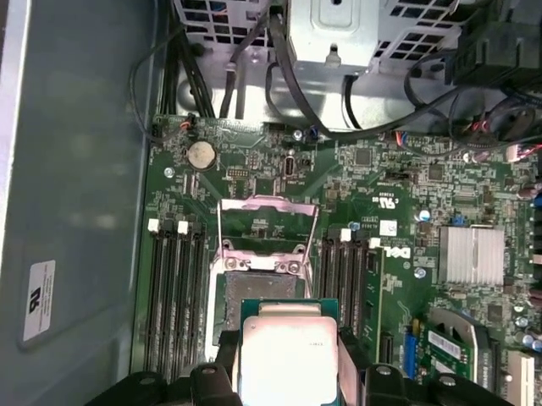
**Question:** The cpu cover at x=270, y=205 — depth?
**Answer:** The cpu cover at x=270, y=205 sits about 246mm away.

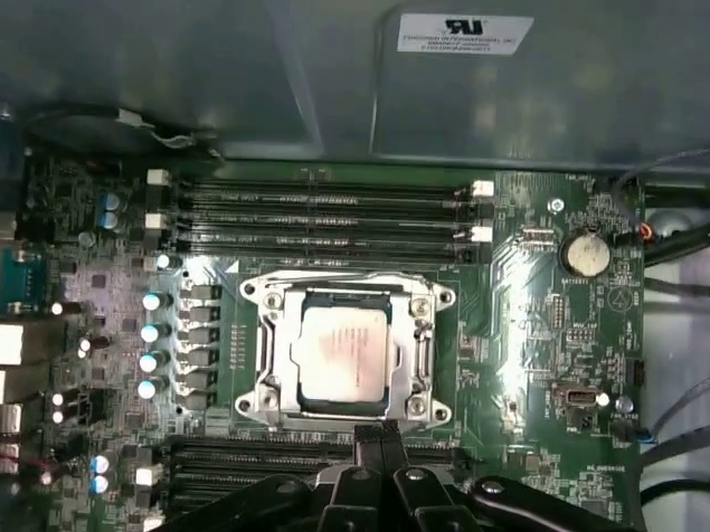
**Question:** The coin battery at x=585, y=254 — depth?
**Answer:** The coin battery at x=585, y=254 sits about 208mm away.

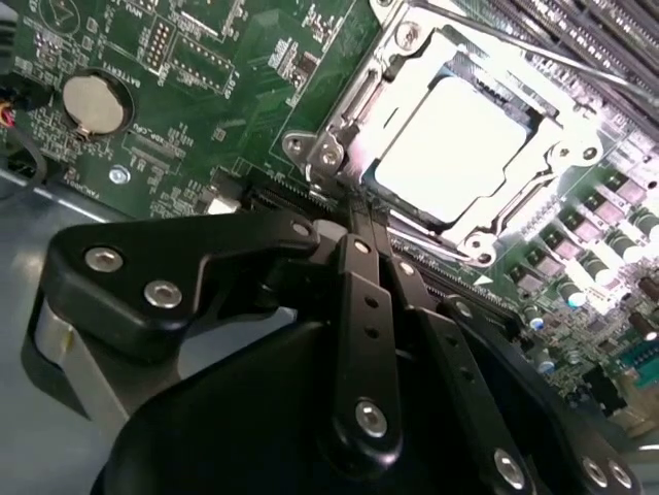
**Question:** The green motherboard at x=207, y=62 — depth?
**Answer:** The green motherboard at x=207, y=62 sits about 136mm away.

